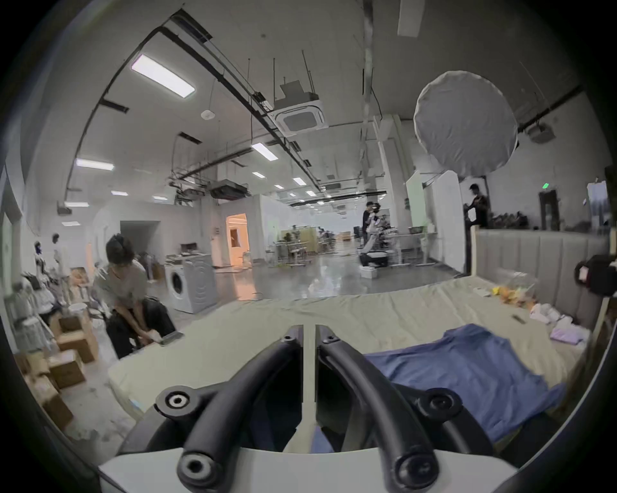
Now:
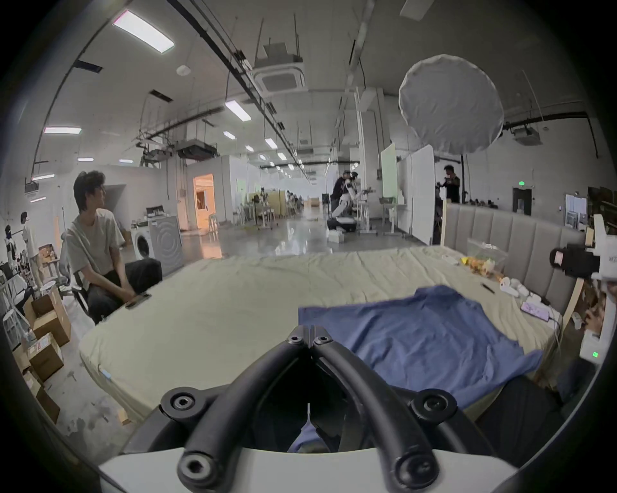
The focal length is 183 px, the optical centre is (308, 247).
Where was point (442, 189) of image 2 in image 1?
[471, 211]
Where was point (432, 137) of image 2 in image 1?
[452, 163]
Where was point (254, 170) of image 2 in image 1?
[285, 208]
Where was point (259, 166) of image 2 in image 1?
[289, 203]
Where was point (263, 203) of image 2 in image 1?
[295, 241]
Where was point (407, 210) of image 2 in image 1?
[438, 238]
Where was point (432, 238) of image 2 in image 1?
[465, 265]
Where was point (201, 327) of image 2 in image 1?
[233, 370]
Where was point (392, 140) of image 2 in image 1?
[416, 166]
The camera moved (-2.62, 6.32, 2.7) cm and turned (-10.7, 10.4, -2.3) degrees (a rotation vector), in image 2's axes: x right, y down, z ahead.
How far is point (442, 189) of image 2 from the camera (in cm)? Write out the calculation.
In image 1: (471, 211)
Lens distortion: too large to triangulate
Depth by eye ~ 353.0 cm
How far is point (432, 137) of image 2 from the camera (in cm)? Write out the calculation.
In image 1: (452, 163)
Lens distortion: too large to triangulate
Depth by eye ~ 108.5 cm
